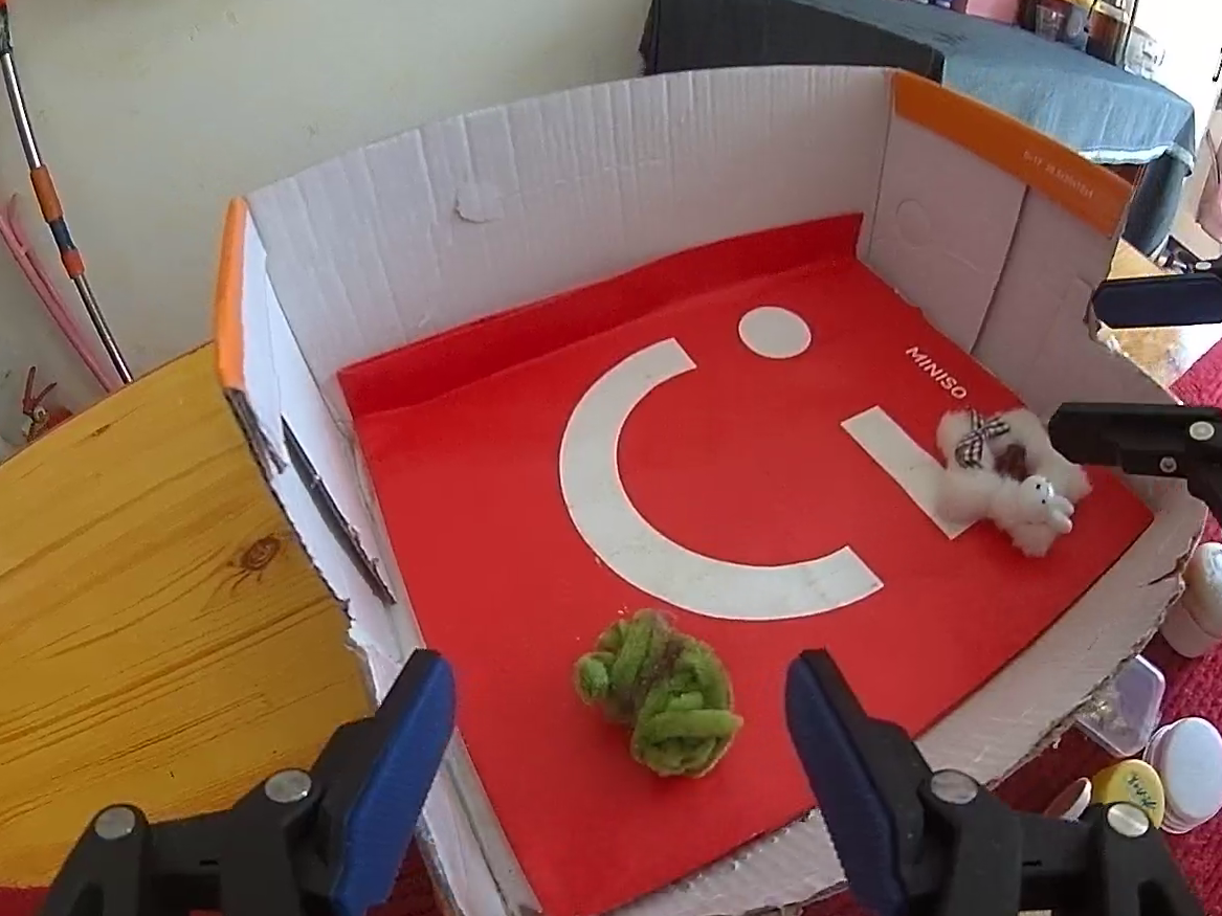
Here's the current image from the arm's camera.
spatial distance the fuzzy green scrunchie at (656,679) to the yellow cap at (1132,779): 155 mm
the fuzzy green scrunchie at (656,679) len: 43 mm
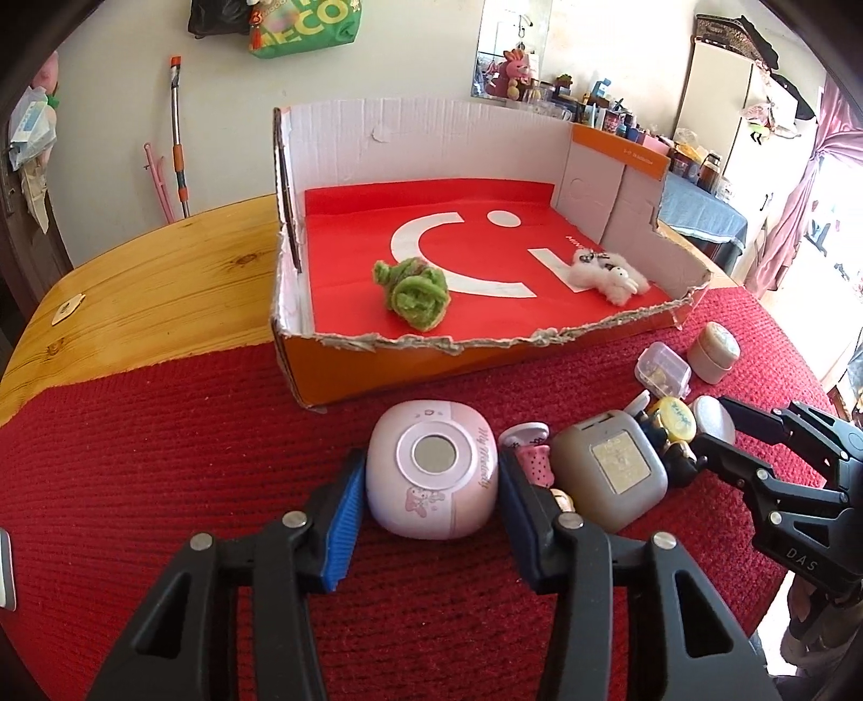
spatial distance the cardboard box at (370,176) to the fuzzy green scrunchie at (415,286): 173 mm
